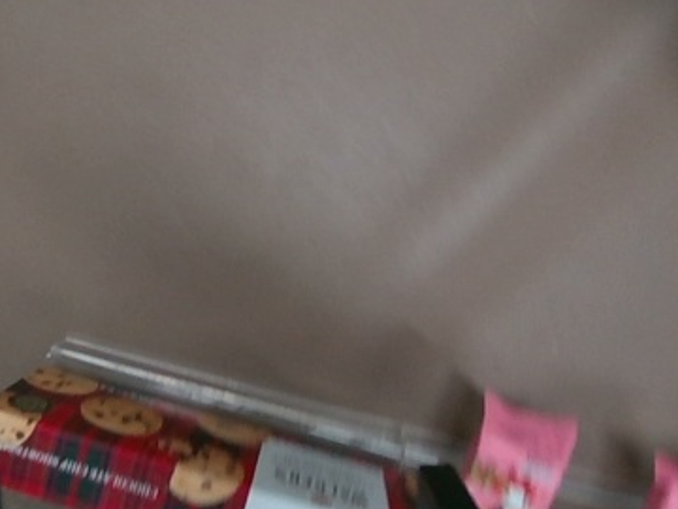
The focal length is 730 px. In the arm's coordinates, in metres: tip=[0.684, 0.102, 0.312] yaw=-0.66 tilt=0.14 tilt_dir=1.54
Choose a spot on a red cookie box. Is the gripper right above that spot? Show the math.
Red cookie box: at (191, 479)
Spot straight below the gripper: (292, 300)
Error right in the picture ≈ -0.047 m
Error up in the picture ≈ -0.076 m
Picture right, in the arm's axes = (cos(yaw), sin(yaw)) = (cos(-0.66), sin(-0.66)) = (0.790, -0.613)
Picture up, in the arm's axes = (-sin(yaw), cos(yaw)) = (0.613, 0.790)
Move = error right × picture right + error up × picture up = -0.047 × (0.790, -0.613) + (-0.076) × (0.613, 0.790) = (-0.084, -0.031) m
Target = tip + move = (0.684, 0.102) + (-0.084, -0.031) = (0.600, 0.071) m
Length of the move = √((-0.084)² + (-0.031)²) = 0.090 m
Lined up (within 0.02 m)? 0.090 ≥ 0.02, so no
